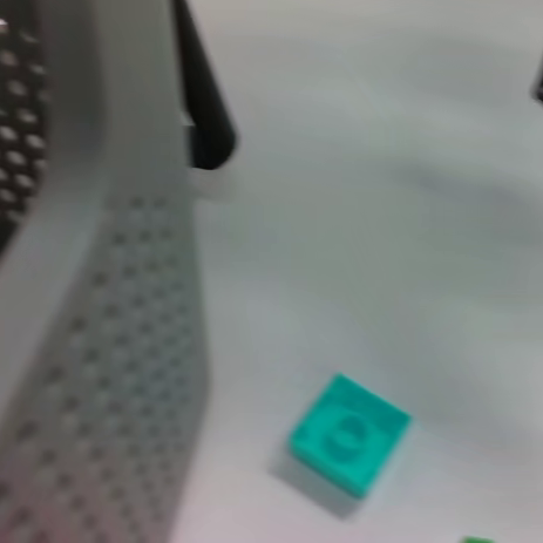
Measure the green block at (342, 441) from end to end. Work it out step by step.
Real span ≈ 3.3 cm
Opposite edges: (322, 475), (372, 393)
Apparent span = sqrt((372 - 322)^2 + (475 - 393)^2) = 96 px
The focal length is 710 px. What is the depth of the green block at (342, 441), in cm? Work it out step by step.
Depth = focal length * real span / apparent span = 710 * 3.3 / 96 = 24.4 cm
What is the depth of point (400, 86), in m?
0.380
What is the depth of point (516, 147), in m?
0.354
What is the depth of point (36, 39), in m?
0.198
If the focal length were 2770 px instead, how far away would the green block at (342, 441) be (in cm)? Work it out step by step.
Depth = focal length * real span / apparent span = 2770 * 3.3 / 96 = 95.2 cm
